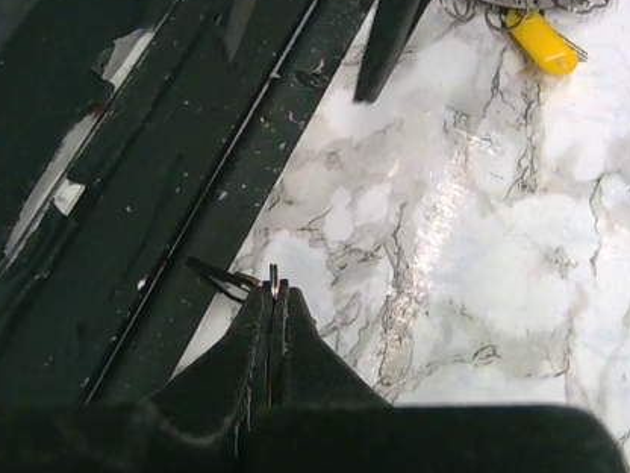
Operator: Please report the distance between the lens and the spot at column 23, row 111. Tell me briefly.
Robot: It's 0.281 m away.
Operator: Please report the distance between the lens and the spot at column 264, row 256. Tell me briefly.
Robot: It's 0.277 m away.
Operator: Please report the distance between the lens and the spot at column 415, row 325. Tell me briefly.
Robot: It's 0.275 m away.
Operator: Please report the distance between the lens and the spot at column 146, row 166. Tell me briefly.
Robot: It's 0.284 m away.
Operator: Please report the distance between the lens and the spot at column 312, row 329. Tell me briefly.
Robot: It's 0.115 m away.
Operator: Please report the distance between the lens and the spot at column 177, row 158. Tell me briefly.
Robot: It's 0.288 m away.
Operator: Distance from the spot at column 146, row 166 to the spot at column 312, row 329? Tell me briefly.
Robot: ~0.195 m
